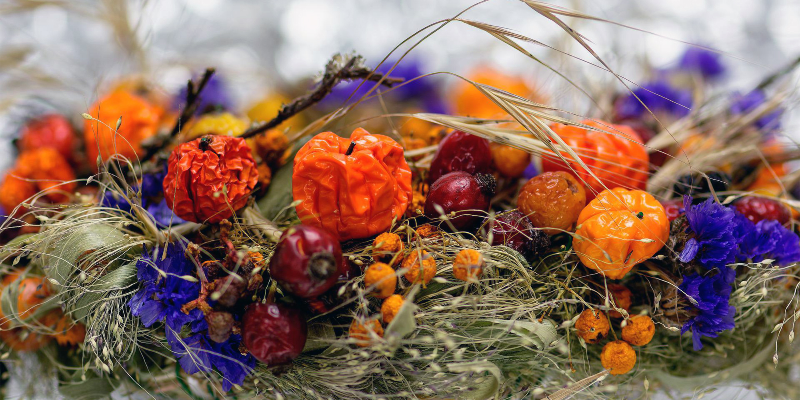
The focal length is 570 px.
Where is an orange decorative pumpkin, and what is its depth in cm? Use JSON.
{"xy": [351, 183], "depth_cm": 14.5}
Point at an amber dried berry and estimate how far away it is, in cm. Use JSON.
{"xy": [552, 201], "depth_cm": 15.5}
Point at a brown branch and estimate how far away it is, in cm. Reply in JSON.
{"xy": [323, 91], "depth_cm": 16.7}
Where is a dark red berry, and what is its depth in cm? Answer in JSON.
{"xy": [306, 261], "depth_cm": 12.9}
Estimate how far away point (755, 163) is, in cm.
20.6
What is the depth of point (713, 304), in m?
0.151
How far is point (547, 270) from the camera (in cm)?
16.0
